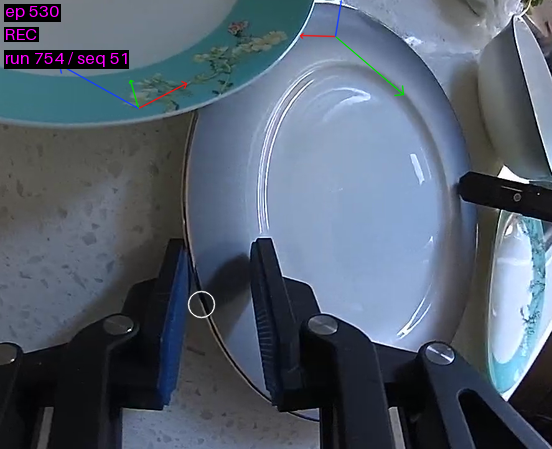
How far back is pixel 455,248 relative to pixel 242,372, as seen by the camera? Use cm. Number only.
9.7

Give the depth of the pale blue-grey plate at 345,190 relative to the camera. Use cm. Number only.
18.8

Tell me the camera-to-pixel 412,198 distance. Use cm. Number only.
22.0

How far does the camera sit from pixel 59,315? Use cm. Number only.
12.1

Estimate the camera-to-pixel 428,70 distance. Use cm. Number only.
22.7

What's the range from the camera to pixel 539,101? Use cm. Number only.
35.6

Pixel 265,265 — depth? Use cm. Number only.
11.0

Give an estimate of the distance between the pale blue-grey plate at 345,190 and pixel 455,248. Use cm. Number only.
11.0

